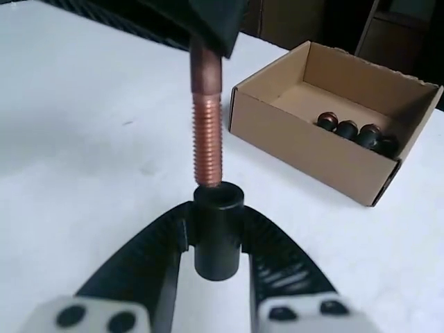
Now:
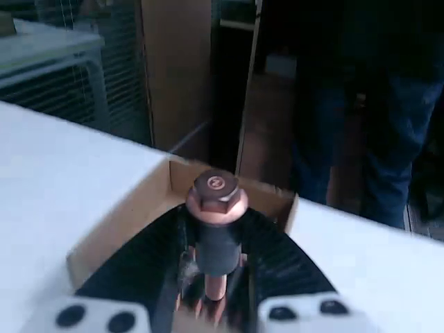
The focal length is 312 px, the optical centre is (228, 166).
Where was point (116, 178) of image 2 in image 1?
[251, 65]
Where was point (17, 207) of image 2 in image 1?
[175, 71]
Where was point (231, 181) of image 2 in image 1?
moved
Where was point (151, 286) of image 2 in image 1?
on the gripper
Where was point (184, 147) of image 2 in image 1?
hidden
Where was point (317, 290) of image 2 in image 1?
on the gripper
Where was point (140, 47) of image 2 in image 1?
out of view
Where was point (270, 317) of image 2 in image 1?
on the gripper
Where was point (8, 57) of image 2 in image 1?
out of view
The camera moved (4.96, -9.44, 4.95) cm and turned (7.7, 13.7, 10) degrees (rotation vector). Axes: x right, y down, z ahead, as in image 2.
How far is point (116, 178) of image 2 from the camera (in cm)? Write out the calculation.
Same point in image 1: (251, 65)
Lens distortion: small
Without the rotation = (251, 65) rotated by (-7.7, -13.7, -10) degrees = (163, 112)
Disparity in y = 112 − 178 = -66 px
Pixels from centre = 112 − 166 = -54 px
Depth = (focal length × move down − pixels from centre × move ahead) ÷ disparity = (312 × (-9.44) − (-54) × 4.95) ÷ (-66) = (-2945.28 − (-267.3)) ÷ (-66) = -2677.98 ÷ (-66) = 40.6 cm
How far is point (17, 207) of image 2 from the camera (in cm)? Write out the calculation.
Same point in image 1: (175, 71)
Lens distortion: small
Without the rotation = (175, 71) rotated by (-7.7, -13.7, -10) degrees = (83, 127)
Disparity in y = 127 − 207 = -80 px
Pixels from centre = 127 − 166 = -39 px
Depth = (focal length × move down − pixels from centre × move ahead) ÷ disparity = (312 × (-9.44) − (-39) × 4.95) ÷ (-80) = (-2945.28 − (-193.05)) ÷ (-80) = -2752.23 ÷ (-80) = 34.4 cm
